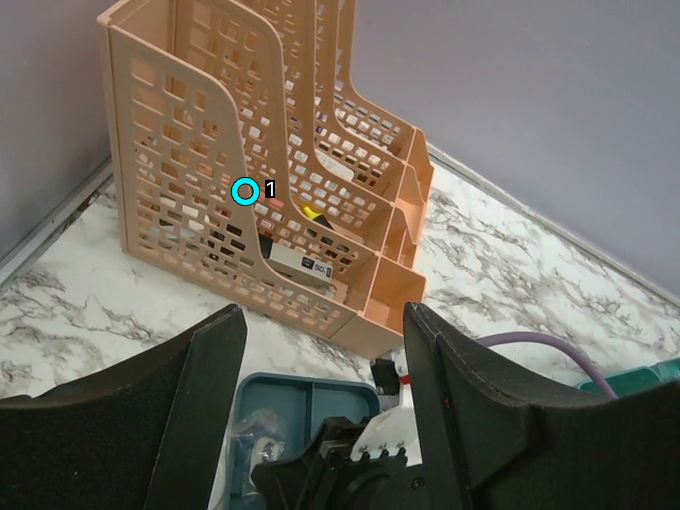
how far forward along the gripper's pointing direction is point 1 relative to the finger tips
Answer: 16.5 centimeters
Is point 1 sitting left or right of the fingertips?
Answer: left
